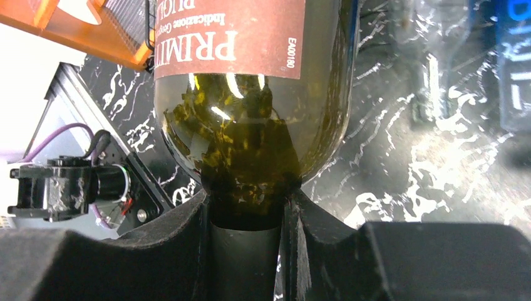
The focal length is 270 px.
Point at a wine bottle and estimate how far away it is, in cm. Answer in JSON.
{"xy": [253, 56], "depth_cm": 7.1}
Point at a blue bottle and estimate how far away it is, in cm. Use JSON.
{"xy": [518, 120], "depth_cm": 22.3}
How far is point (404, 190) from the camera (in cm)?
27.8
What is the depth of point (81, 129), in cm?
54.3
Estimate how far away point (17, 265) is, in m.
0.031
